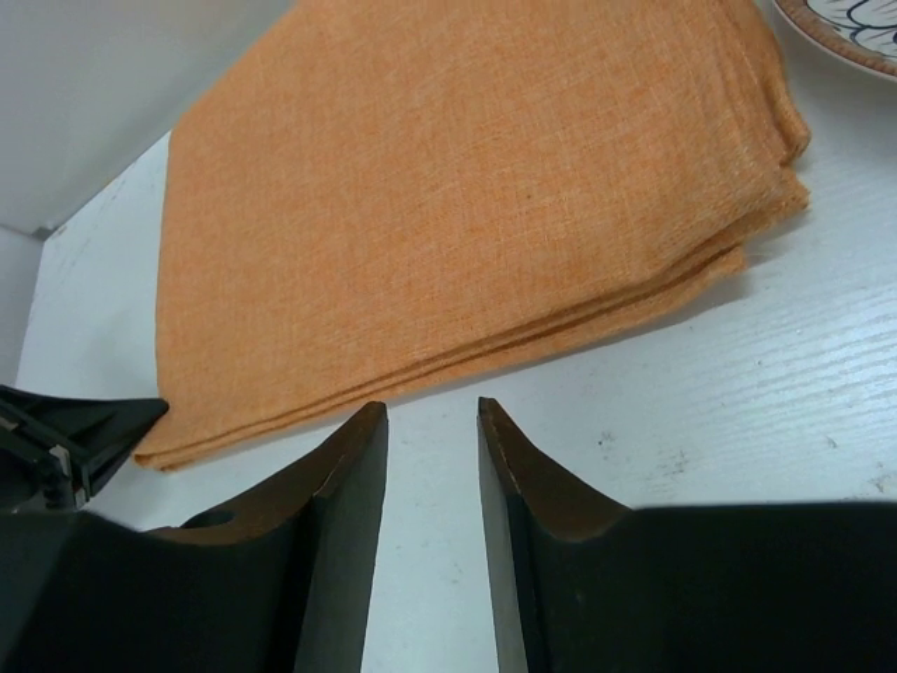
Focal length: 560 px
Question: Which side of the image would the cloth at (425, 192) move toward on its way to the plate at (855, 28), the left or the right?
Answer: right

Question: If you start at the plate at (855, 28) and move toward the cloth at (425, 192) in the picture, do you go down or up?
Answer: down

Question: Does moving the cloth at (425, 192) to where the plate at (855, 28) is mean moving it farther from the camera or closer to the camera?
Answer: closer

